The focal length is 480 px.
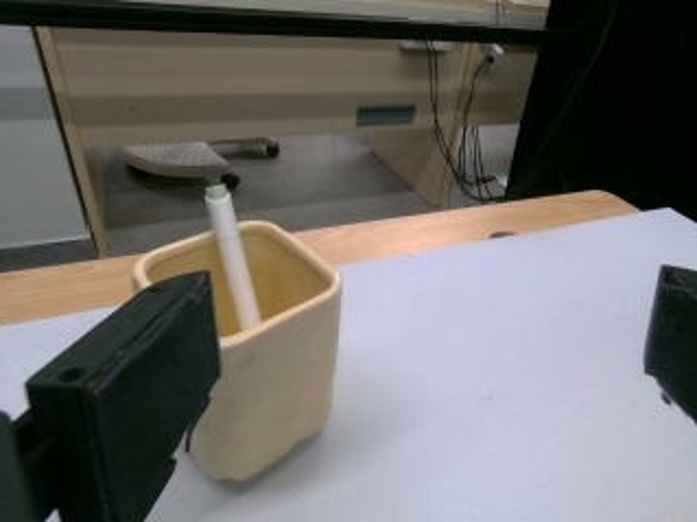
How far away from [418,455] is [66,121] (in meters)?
1.266

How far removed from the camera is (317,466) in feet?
0.902

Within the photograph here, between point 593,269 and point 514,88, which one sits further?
point 514,88

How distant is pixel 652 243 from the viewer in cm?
52.0

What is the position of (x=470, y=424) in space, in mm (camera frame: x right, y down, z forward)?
(80, 107, 304)

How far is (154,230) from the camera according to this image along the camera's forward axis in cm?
155.5

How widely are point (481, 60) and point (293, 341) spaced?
1560mm

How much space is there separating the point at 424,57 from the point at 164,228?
98.9cm

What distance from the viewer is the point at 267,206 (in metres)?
1.746

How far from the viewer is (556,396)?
327 mm

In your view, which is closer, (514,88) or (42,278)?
(42,278)

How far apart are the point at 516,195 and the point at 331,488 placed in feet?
4.782

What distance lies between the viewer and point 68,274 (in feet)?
1.398

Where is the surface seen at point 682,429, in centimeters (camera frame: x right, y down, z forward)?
(23.1, 11.6, 31.0)

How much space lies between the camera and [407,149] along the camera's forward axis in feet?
6.338

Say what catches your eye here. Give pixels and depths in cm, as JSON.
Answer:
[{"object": "cream cup", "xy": [247, 348], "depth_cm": 20.4}, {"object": "white pen", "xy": [230, 261], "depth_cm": 24.4}]

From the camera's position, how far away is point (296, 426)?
0.265m

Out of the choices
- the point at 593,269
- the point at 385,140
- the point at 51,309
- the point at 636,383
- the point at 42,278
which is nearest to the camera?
the point at 636,383
